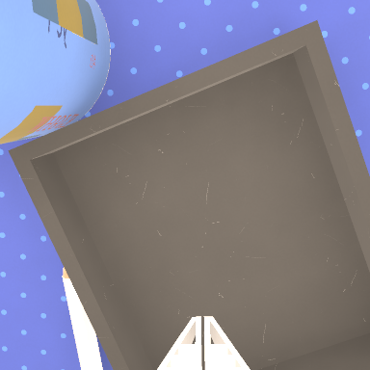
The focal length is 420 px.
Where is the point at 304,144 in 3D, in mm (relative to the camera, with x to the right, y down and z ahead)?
(52, -17, 183)

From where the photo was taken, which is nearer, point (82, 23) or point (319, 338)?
point (82, 23)

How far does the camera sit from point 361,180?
0.526 feet

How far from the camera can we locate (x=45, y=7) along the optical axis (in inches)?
4.30

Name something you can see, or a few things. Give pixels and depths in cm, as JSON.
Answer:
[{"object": "tray", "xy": [229, 219], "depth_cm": 19.2}, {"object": "can", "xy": [19, 69], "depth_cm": 10.1}]

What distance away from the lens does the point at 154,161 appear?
189 mm

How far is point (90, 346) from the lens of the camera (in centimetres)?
20.1

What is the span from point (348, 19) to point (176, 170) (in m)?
0.097

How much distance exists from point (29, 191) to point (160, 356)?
0.103m

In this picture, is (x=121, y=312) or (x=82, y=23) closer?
(x=82, y=23)

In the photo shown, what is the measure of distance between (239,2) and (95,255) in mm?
127

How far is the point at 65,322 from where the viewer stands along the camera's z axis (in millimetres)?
210

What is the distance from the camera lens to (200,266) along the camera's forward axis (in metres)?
0.197

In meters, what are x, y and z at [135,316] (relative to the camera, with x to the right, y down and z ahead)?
(-0.024, 0.063, 0.204)

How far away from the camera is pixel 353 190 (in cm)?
16.4

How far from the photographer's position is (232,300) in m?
0.199

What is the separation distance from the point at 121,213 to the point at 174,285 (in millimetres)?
42

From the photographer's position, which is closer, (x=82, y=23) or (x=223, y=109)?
(x=82, y=23)
